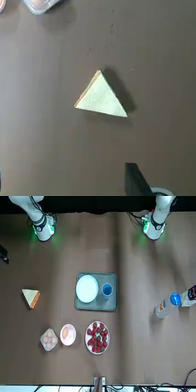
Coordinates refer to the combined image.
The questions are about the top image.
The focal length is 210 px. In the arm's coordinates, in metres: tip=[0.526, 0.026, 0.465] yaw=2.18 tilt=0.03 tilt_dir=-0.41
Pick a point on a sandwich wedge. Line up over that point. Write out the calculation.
Sandwich wedge: at (101, 96)
Going straight down, the gripper lands at: (78, 89)
Error right in the picture ≈ 0.064 m
Error up in the picture ≈ -0.014 m
Picture right, in the arm's axes = (cos(yaw), sin(yaw)) = (cos(2.18), sin(2.18)) = (-0.572, 0.820)
Picture up, in the arm's axes = (-sin(yaw), cos(yaw)) = (-0.820, -0.572)
Move = error right · picture right + error up · picture up = 0.064 · (-0.572, 0.820) + (-0.014) · (-0.820, -0.572) = (-0.025, 0.060) m
New position = tip + move = (0.526, 0.026) + (-0.025, 0.060) = (0.501, 0.086) m
Distance to move = √((-0.025)² + 0.060²) = 0.065 m
Lined up before the move (within 0.02 m)? 0.065 ≥ 0.02, so no
